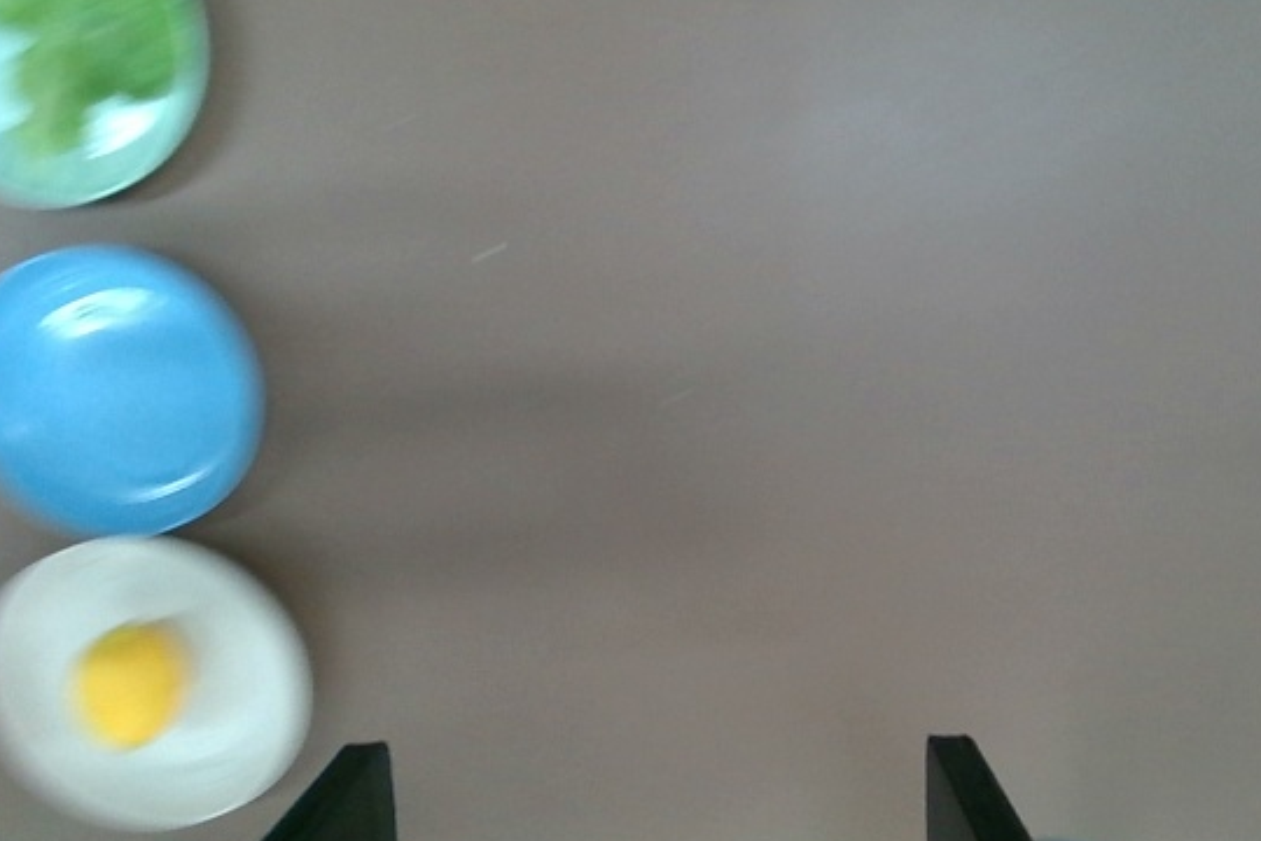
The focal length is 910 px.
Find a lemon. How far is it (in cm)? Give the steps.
Location: (127, 683)
Endpoints: (130, 624), (130, 748)
Apparent span = 748 − 624 = 124 px
True span ≈ 8.6 cm
Depth = focal length × true span ÷ apparent span = 910 × 8.6 ÷ 124 = 63.1 cm
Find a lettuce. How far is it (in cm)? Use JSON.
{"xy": [78, 8], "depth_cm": 57.0}
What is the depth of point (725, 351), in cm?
62.4
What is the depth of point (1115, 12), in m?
0.57
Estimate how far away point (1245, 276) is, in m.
0.61
